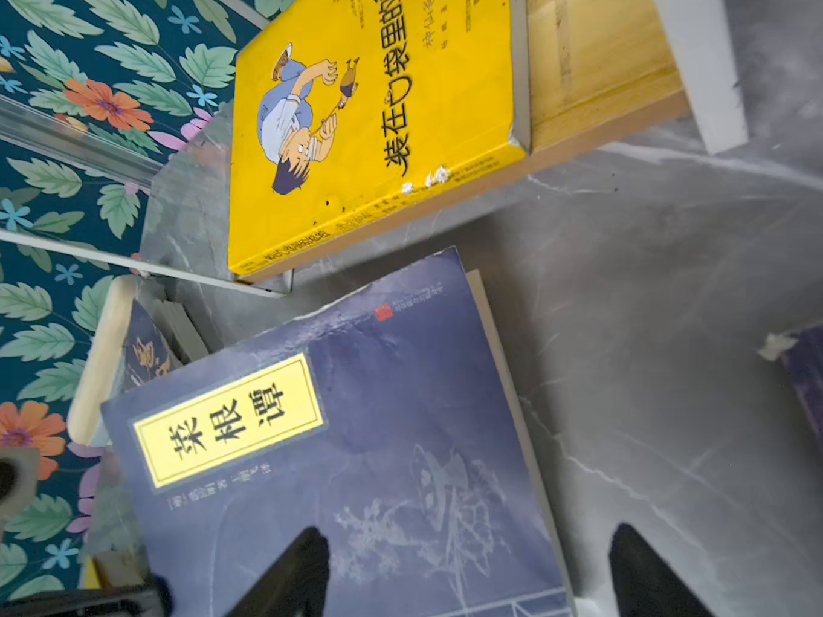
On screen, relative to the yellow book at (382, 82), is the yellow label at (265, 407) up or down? Down
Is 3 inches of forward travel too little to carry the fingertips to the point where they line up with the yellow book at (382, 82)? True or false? True
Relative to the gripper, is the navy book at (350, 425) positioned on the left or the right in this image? Left
